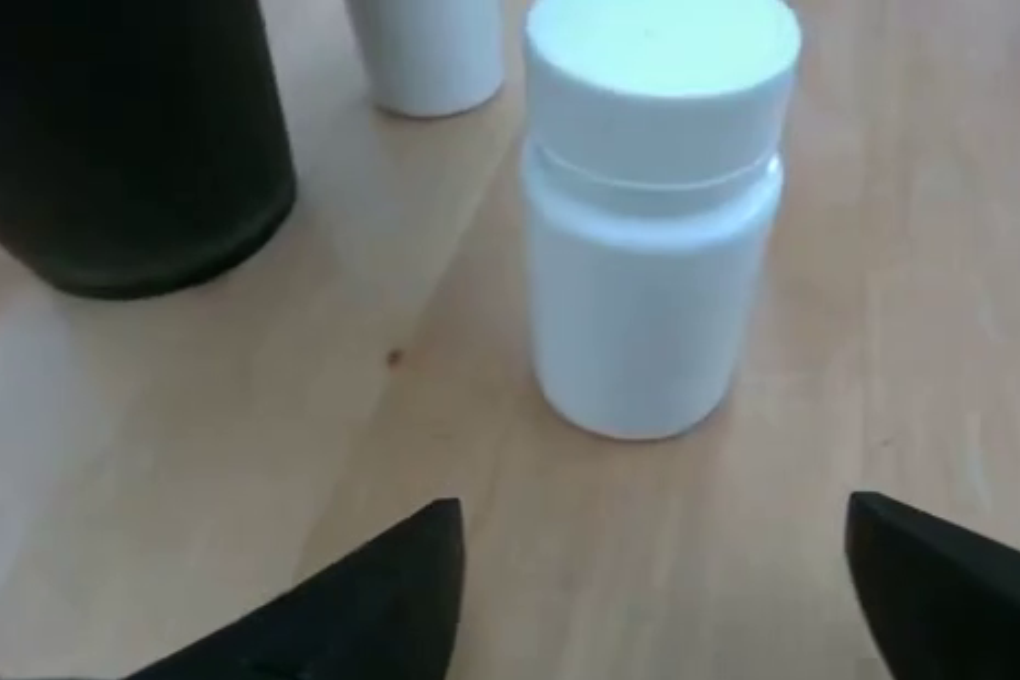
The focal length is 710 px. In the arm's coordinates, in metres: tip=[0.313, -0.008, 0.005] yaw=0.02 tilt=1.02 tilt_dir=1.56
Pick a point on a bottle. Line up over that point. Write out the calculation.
Bottle: pixel (659, 211)
Going straight down, the gripper lands at: (639, 562)
Error right in the image ≈ -0.003 m
Error up in the image ≈ 0.023 m
Image right, in the arm's axes = (cos(yaw), sin(yaw)) = (cos(0.02), sin(0.02)) = (1.000, 0.020)
Image up, in the arm's axes = (-sin(yaw), cos(yaw)) = (-0.020, 1.000)
Move = error right × image right + error up × image up = -0.003 × (1.000, 0.020) + 0.023 × (-0.020, 1.000) = (-0.003, 0.023) m
Target = tip + move = (0.313, -0.008) + (-0.003, 0.023) = (0.310, 0.015) m
Length of the move = √((-0.003)² + 0.023²) = 0.023 m
Lined up already (within 0.02 m)? 0.023 ≥ 0.02, so no
